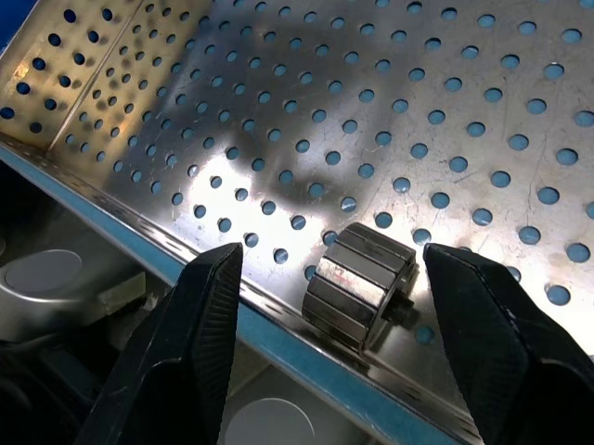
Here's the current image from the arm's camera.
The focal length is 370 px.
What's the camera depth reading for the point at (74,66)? 8.8 in
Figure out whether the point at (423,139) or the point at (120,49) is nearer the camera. the point at (423,139)
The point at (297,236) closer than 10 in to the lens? yep
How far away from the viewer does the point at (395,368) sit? 4.9 in
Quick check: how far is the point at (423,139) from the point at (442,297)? 3.0 in
